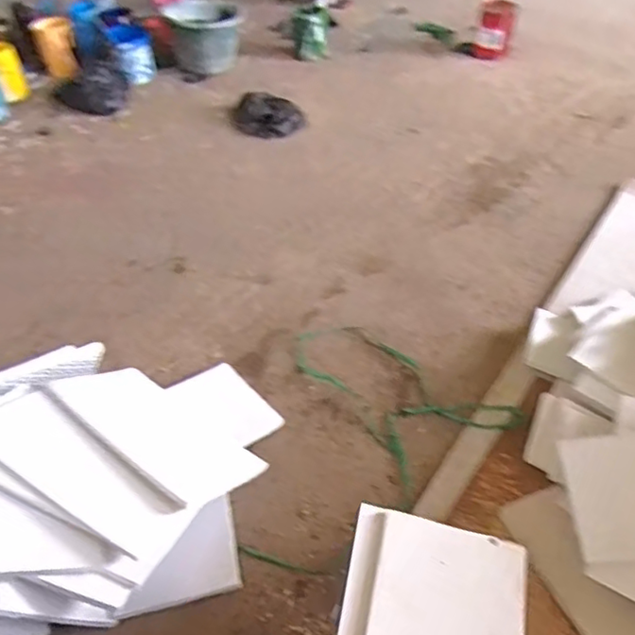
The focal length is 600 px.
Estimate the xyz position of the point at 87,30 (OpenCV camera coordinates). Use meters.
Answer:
(-0.619, -0.772, 1.618)

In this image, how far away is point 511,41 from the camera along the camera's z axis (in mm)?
1819

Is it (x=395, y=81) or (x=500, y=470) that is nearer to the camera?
(x=500, y=470)

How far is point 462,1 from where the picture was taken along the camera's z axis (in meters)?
2.018

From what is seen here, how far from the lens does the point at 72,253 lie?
3.954 feet

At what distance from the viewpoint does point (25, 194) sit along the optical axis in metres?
1.338

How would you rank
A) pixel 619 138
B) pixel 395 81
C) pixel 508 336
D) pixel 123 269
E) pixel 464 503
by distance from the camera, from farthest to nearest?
pixel 395 81, pixel 619 138, pixel 123 269, pixel 508 336, pixel 464 503

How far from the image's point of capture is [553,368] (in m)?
0.960

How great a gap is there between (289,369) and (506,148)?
832 mm

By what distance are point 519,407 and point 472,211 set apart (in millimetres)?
526

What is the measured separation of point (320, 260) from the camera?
1182 millimetres

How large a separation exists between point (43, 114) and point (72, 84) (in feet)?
0.376

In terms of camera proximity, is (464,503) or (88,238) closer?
(464,503)

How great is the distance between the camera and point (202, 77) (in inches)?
66.53

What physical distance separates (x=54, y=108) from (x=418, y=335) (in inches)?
45.07

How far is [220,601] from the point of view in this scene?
2.479ft

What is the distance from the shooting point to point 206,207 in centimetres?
129.1

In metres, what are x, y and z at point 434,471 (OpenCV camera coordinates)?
(0.169, 0.223, 0.874)

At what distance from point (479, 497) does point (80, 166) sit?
1.141m

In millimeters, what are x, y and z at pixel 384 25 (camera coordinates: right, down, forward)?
(211, -928, 1909)

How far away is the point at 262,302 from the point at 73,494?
1.612ft

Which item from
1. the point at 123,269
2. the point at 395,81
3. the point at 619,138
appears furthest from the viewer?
the point at 395,81

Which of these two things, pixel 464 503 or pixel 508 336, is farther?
pixel 508 336
